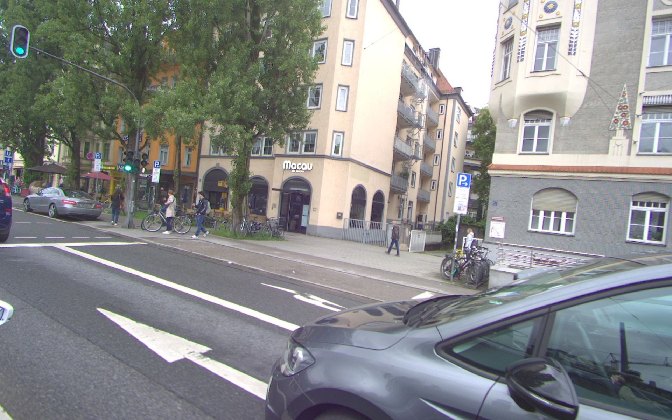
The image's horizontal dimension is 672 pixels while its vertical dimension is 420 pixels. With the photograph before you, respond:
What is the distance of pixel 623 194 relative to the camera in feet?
50.7

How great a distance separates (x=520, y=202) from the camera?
1756 centimetres

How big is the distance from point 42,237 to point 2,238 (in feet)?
6.62

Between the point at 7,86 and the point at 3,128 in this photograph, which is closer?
the point at 7,86

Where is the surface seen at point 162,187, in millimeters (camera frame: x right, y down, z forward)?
(-18144, -3152, 35816)

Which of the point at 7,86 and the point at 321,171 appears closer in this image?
the point at 321,171

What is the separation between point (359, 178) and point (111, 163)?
3087cm

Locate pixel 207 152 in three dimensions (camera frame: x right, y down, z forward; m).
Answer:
(-11.44, -5.71, 30.36)

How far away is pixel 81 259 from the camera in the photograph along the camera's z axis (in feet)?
24.4

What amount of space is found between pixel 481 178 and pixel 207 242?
45.4m

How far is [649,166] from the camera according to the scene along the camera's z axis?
1504cm

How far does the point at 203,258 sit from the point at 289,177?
15.0m

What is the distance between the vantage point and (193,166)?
31.3 metres

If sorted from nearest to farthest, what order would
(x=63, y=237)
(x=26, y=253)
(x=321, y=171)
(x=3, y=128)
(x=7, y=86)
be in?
(x=26, y=253) → (x=63, y=237) → (x=321, y=171) → (x=7, y=86) → (x=3, y=128)

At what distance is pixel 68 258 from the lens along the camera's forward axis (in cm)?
724

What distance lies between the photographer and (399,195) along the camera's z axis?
3366cm

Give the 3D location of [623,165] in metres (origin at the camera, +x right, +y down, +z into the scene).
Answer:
(12.82, -2.35, 15.48)

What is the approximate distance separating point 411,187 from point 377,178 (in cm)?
1098

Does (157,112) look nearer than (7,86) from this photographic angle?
Yes

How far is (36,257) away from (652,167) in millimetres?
21421

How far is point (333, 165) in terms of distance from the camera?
908 inches

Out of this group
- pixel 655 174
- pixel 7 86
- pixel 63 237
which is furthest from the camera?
pixel 7 86

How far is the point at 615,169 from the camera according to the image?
51.0ft
